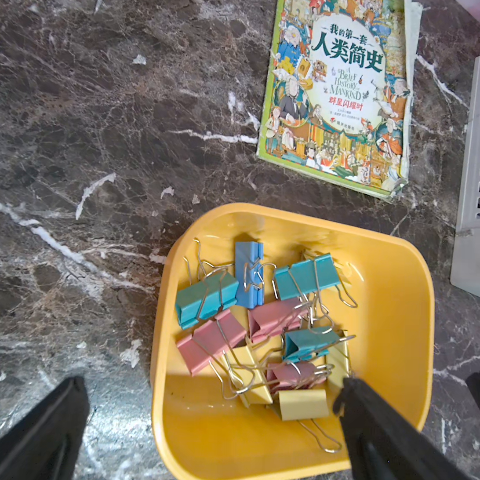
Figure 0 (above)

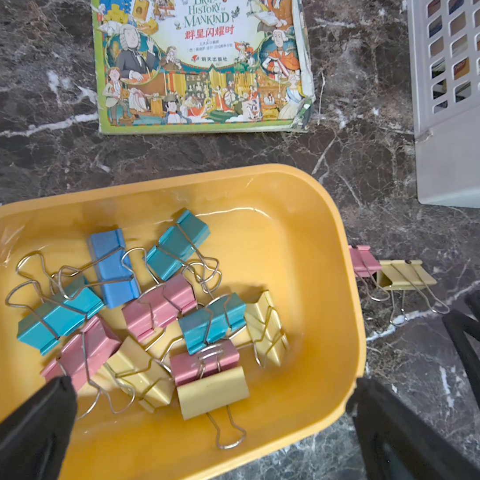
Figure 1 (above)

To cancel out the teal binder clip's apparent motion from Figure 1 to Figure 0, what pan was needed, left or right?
right

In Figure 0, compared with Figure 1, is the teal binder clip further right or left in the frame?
right

